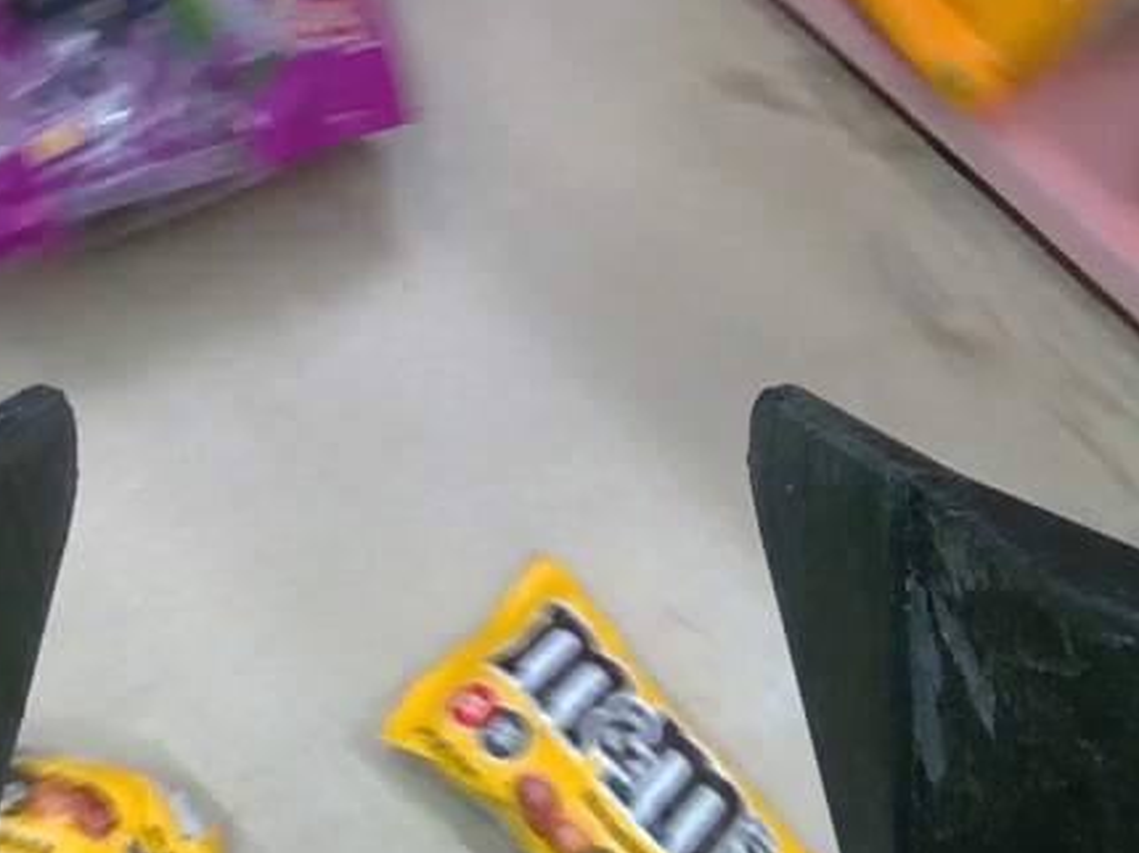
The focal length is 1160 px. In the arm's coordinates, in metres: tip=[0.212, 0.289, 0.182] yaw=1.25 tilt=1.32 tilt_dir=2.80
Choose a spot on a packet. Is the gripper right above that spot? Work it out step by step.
Packet: at (539, 721)
Spot straight below the gripper: (366, 618)
Error right in the image ≈ 0.042 m
Error up in the image ≈ -0.027 m
Image right, in the arm's axes = (cos(yaw), sin(yaw)) = (cos(1.25), sin(1.25)) = (0.315, 0.949)
Image up, in the arm's axes = (-sin(yaw), cos(yaw)) = (-0.949, 0.315)
Move = error right * image right + error up * image up = 0.042 * (0.315, 0.949) + (-0.027) * (-0.949, 0.315) = (0.039, 0.031) m
Goal = tip + move = (0.212, 0.289) + (0.039, 0.031) = (0.251, 0.320) m
Length of the move = sqrt(0.039^2 + 0.031^2) = 0.050 m
Lined up (within 0.02 m)? 0.050 >= 0.02, so no
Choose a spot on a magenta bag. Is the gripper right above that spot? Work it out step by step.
Magenta bag: at (41, 14)
Spot straight below the gripper: (366, 618)
Error right in the image ≈ -0.082 m
Error up in the image ≈ 0.124 m
Image right, in the arm's axes = (cos(yaw), sin(yaw)) = (cos(1.25), sin(1.25)) = (0.315, 0.949)
Image up, in the arm's axes = (-sin(yaw), cos(yaw)) = (-0.949, 0.315)
Move = error right * image right + error up * image up = -0.082 * (0.315, 0.949) + 0.124 * (-0.949, 0.315) = (-0.144, -0.039) m
Goal = tip + move = (0.212, 0.289) + (-0.144, -0.039) = (0.068, 0.250) m
Length of the move = sqrt((-0.144)^2 + (-0.039)^2) = 0.149 m
Lined up (within 0.02 m)? 0.149 >= 0.02, so no
